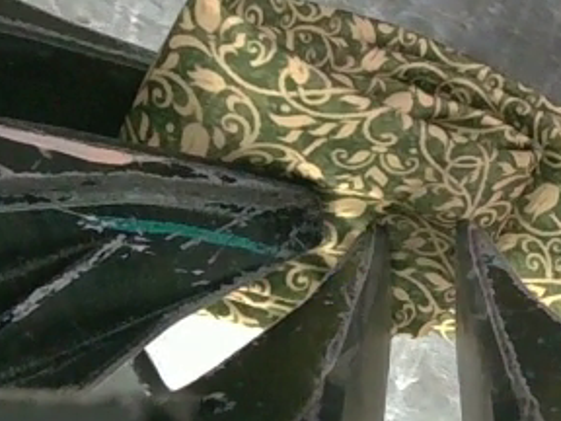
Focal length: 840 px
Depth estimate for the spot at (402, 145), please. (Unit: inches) about 5.2 in
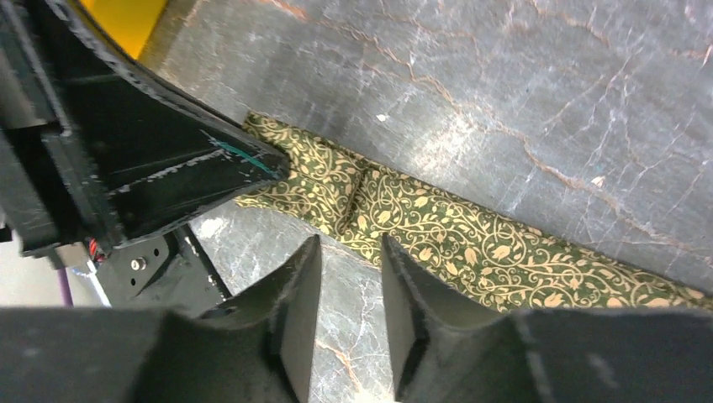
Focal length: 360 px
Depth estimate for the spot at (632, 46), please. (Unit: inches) about 5.8 in
